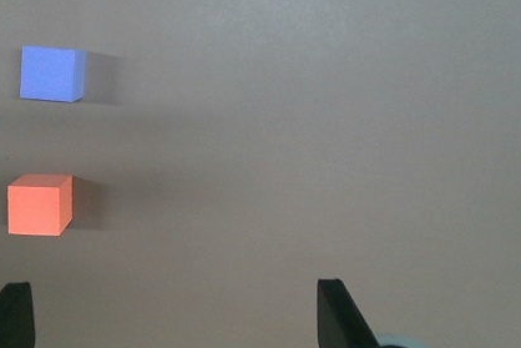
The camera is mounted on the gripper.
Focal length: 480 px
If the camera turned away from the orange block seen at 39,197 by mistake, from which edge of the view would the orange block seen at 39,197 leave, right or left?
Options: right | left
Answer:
left
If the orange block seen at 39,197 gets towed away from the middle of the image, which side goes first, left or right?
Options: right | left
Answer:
left
